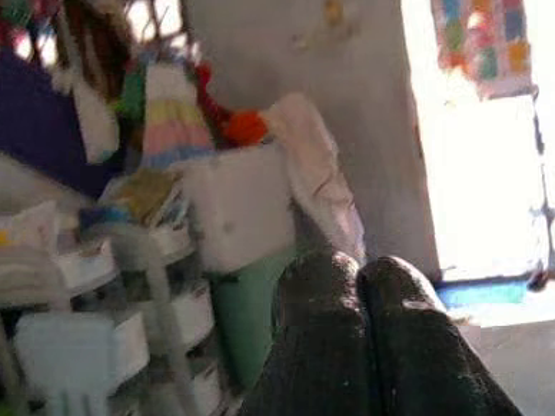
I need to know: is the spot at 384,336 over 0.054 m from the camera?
yes
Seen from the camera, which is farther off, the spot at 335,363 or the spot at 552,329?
The spot at 552,329 is the farther one.
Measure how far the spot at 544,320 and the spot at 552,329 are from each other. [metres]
It's about 0.024 m.
